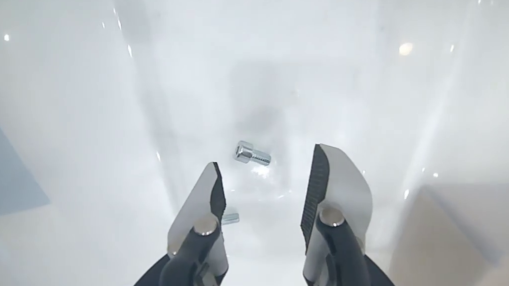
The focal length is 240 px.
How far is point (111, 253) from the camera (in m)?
0.20
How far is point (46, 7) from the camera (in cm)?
11.5
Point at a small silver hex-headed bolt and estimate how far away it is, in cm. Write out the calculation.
Position in the image: (245, 152)
Edges: (235, 148), (270, 162)
Size in the image = √((270 - 235)² + (162 - 148)²) = 38 px
Actual size ≈ 2.5 cm
Depth = focal length × actual size / size in the image = 240 × 2.5 / 38 = 15.8 cm
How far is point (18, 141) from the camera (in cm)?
14.9
